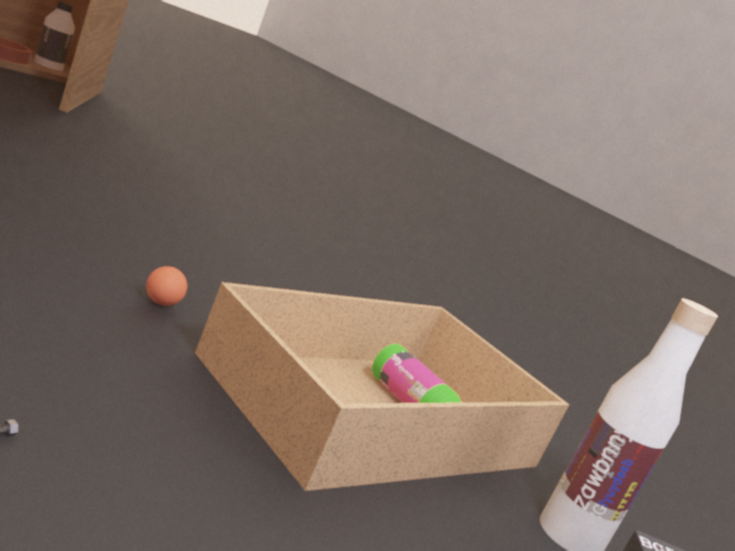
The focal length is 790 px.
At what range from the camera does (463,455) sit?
27.88 inches

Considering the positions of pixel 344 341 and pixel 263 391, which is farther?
pixel 344 341

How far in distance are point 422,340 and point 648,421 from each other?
328 millimetres

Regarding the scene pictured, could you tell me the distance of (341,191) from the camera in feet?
5.555

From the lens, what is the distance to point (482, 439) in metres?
0.715

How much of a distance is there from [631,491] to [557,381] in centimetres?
42.8

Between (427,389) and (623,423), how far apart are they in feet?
0.647

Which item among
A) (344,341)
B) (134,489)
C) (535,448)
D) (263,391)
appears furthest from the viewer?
(344,341)

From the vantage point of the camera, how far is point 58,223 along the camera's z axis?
895mm

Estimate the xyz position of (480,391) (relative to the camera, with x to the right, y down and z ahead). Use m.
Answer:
(0.123, 0.126, 0.856)

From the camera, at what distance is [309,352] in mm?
816

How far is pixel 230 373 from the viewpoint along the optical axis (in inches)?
27.14

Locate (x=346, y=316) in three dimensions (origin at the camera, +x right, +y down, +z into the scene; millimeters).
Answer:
(-22, 43, 823)

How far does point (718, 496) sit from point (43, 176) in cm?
92.4

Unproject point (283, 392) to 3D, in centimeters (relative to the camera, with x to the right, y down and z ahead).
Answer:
(-6.7, 9.4, 63.1)

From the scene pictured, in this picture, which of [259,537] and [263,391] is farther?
[263,391]

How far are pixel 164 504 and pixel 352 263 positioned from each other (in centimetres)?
72.8

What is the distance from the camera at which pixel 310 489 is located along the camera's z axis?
0.602 metres

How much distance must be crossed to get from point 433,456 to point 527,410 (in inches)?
4.48

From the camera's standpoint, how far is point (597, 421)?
665 millimetres

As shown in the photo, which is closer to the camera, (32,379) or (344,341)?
(32,379)

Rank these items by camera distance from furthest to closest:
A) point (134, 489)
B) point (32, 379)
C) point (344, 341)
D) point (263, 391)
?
1. point (344, 341)
2. point (263, 391)
3. point (32, 379)
4. point (134, 489)

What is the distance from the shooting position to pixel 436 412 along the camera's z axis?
0.652 m
